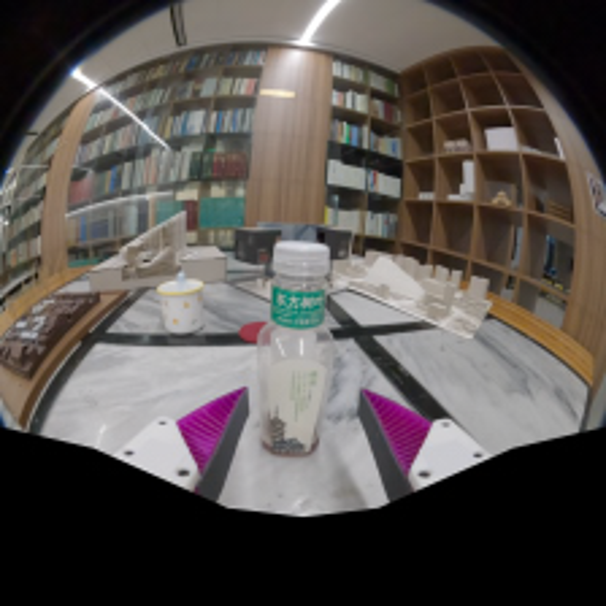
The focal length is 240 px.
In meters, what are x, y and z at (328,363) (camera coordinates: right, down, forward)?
(0.019, 0.047, 0.176)

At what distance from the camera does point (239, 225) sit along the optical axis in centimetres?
208.2

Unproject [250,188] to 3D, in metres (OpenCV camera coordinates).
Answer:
(-0.493, -1.060, 1.979)

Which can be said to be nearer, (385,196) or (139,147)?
(139,147)

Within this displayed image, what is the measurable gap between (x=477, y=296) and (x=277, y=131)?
7.109 ft

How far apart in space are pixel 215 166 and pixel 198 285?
6.378 feet

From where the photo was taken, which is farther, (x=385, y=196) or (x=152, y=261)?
(x=385, y=196)

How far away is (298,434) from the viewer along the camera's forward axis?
193 mm

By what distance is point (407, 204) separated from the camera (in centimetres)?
241.7

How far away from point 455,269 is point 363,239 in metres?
1.139

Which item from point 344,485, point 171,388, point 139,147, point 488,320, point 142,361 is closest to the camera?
point 344,485

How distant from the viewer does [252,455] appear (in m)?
0.206

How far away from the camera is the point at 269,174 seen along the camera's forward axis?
6.471 feet

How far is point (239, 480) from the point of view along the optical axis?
17.3 centimetres

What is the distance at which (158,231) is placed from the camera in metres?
0.714

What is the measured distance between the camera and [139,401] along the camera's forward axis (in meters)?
0.241

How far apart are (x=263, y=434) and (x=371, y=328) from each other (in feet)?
1.246

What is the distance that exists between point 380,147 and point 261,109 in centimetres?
136.5

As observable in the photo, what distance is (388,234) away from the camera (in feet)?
8.250

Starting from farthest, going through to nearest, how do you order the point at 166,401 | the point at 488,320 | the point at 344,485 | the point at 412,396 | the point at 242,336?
the point at 488,320 → the point at 242,336 → the point at 412,396 → the point at 166,401 → the point at 344,485

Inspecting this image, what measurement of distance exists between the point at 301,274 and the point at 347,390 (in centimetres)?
23.0

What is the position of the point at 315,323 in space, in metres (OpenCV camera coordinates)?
(0.008, 0.015, 0.169)
